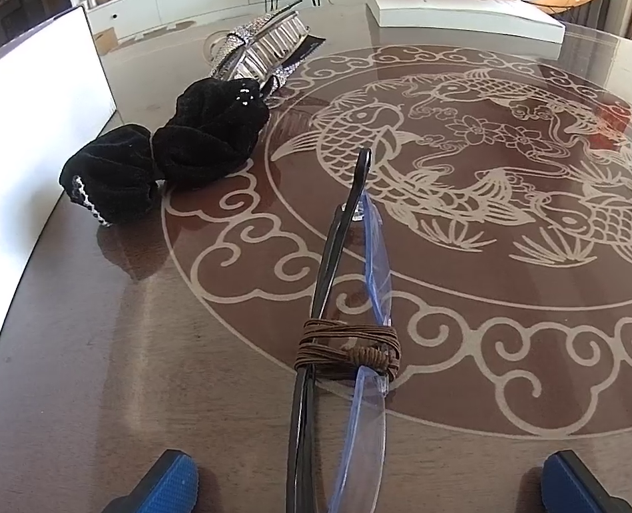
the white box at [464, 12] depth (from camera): 14.0 inches.
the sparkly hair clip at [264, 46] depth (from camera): 9.7 inches.
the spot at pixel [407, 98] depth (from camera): 9.8 inches.
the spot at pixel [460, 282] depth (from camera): 5.8 inches.
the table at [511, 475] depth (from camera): 3.8 inches.
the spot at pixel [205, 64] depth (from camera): 13.4 inches.
